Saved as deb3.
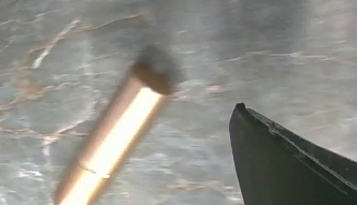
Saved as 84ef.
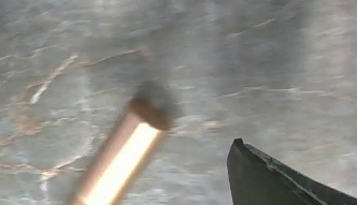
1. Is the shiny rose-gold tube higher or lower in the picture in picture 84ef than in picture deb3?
Lower
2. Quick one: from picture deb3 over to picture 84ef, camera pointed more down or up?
Up
